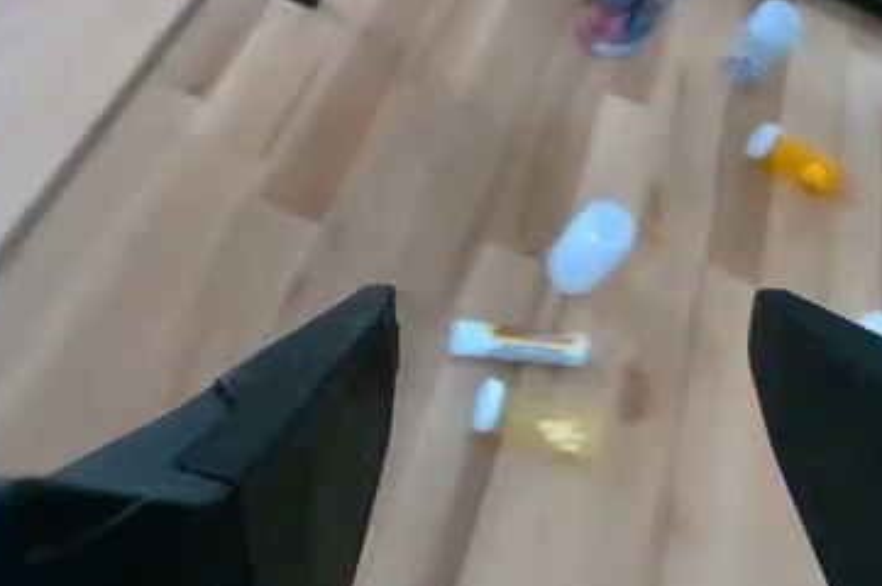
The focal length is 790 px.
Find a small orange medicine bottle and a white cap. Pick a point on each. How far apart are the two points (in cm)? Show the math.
Small orange medicine bottle: at (787, 157), depth ≈ 54.6 cm
White cap: at (494, 389), depth ≈ 40.3 cm
Offset across the image ≈ 23.4 cm
Depth offset = 54.6 - 40.3 = 14.3 cm
Total distance = √(offset across the image² + depth offset²) = √(23.4² + 14.3²) = 27.4 cm
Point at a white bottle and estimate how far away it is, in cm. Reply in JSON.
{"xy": [770, 32], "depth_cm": 54.8}
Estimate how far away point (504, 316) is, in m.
0.44
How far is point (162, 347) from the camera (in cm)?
38.2
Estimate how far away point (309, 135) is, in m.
0.46
